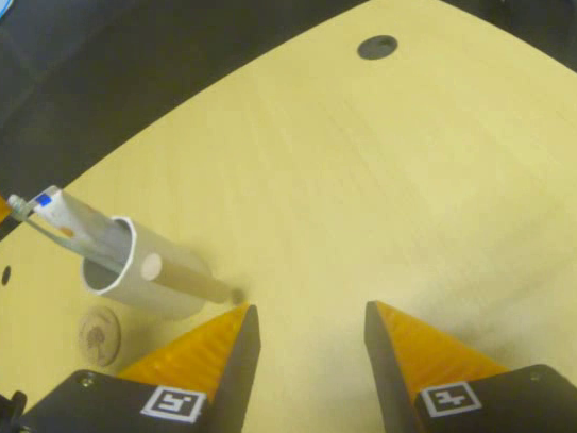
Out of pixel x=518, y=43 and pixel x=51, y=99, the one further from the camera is pixel x=51, y=99.
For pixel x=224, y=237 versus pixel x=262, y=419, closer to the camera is pixel x=262, y=419.
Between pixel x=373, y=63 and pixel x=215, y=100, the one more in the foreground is pixel x=373, y=63.
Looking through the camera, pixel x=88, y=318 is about 0.378 metres away.
